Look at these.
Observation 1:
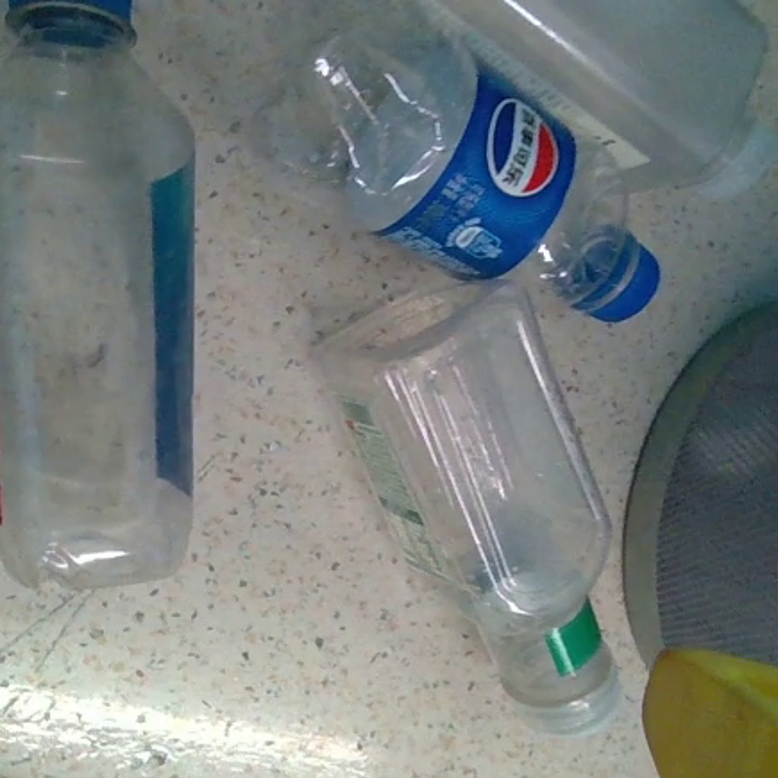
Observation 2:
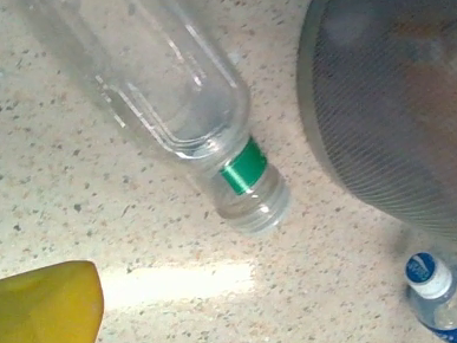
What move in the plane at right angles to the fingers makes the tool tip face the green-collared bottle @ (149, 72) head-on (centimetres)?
left: 6, then up: 0

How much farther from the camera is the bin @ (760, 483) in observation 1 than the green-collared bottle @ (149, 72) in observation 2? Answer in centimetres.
6

